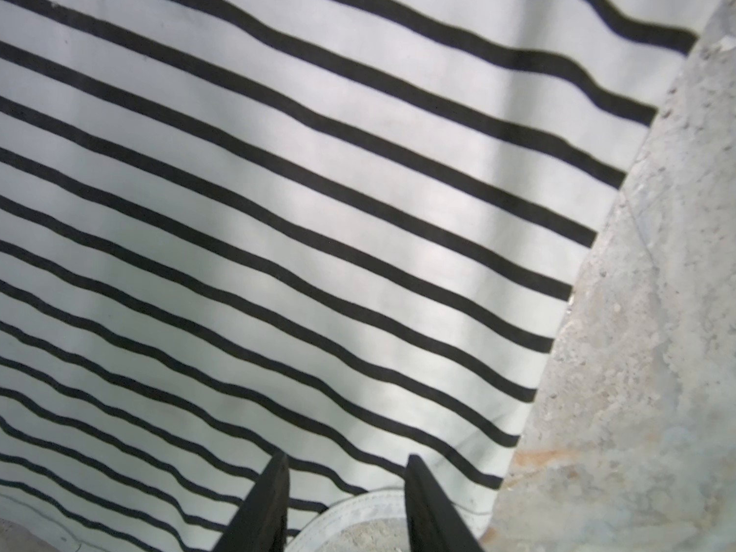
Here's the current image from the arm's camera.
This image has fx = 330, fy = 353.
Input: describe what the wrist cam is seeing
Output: A white fabric item with dark stripes is spread over most of the view, lying on a worn, mottled grey surface with some rusty-orange stains. Two dark gripper fingertips poke in at the bottom, near a curved white edge of the fabric. The bare surface shows along the right side.
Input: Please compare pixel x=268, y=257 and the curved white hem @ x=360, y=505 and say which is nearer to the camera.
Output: pixel x=268, y=257
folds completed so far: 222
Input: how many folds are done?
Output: 222 folds
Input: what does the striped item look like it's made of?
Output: It looks like thin, soft fabric, probably a garment knit.
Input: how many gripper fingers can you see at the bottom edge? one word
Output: Two
